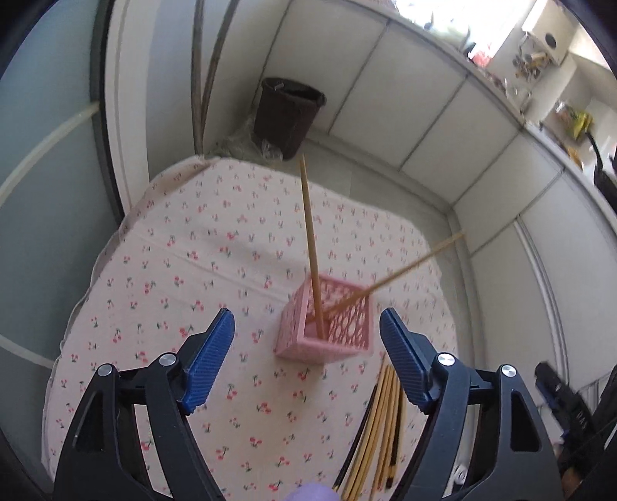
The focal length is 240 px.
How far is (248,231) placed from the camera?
35.1cm

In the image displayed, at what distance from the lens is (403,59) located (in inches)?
26.55

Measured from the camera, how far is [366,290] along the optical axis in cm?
23.9

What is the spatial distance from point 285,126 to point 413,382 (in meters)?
0.877

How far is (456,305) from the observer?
33.58 inches

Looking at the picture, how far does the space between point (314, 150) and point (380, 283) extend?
0.991 metres

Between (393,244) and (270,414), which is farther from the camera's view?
(393,244)

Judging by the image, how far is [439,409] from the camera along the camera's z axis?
4.8 centimetres

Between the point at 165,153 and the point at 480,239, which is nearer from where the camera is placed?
the point at 165,153

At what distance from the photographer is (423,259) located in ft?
0.717

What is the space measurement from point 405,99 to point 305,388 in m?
1.088

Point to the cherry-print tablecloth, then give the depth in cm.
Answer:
(201, 270), 29.3 cm

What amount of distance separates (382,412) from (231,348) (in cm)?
22.1

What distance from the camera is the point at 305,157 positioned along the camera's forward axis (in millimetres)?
1017

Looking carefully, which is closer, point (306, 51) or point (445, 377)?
point (445, 377)

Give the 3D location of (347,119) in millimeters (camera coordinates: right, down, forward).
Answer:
(181, -609, 968)

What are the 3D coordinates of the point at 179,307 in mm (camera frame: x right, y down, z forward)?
(-157, 68, 255)

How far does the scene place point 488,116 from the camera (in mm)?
733

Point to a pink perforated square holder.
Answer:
[329,327]
